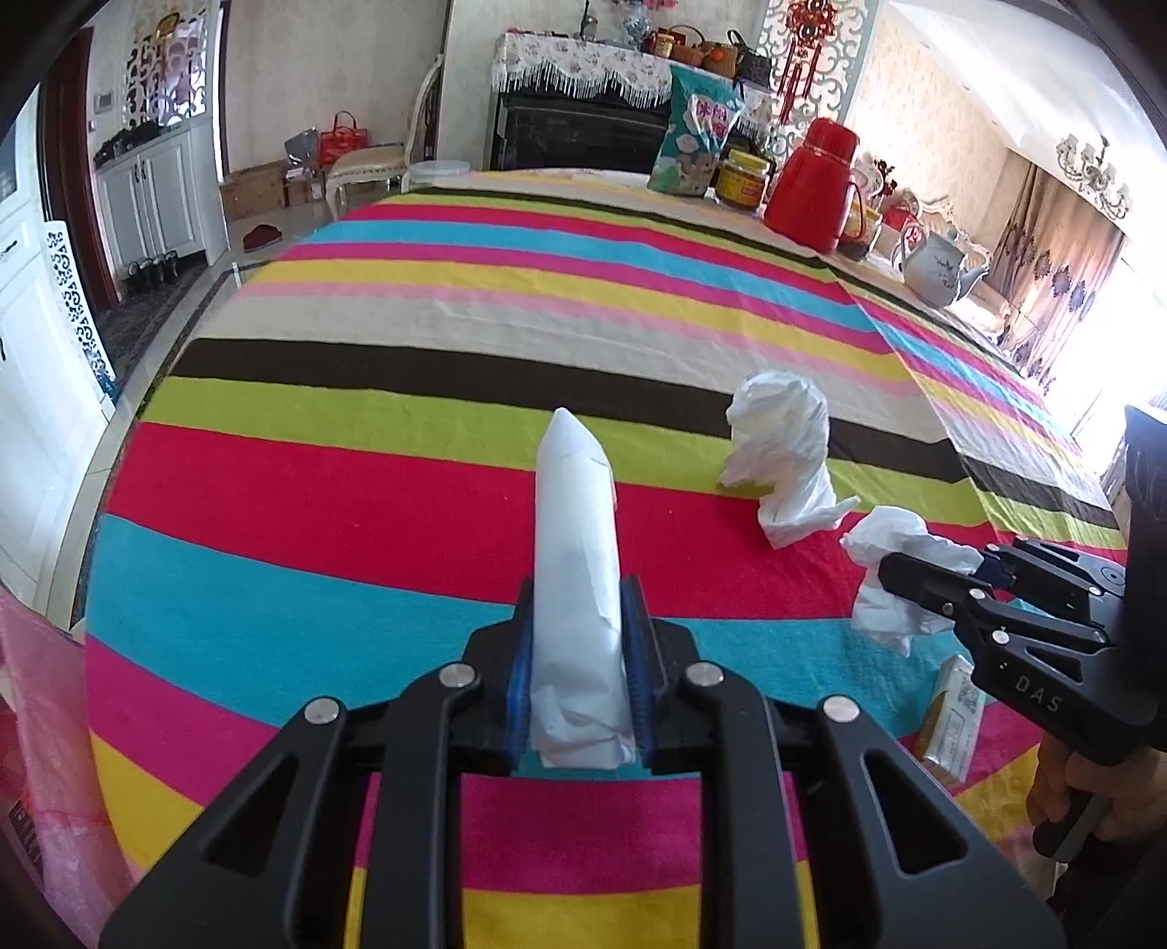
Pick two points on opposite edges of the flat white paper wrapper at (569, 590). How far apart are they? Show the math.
True size ≈ 2.1 cm
Edge pixels: (533, 594), (620, 586)
Size in pixels = √((620 − 533)² + (594 − 586)²) = 87 px
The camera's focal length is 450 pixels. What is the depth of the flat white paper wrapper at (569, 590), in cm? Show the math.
Depth = focal length × true size / size in pixels = 450 × 2.1 / 87 = 10.9 cm
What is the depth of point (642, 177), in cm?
69.8
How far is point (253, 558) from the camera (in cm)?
15.1
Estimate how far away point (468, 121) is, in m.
1.791
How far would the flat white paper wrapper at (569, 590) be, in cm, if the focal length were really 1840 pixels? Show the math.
Depth = focal length × true size / size in pixels = 1840 × 2.1 / 87 = 44.4 cm
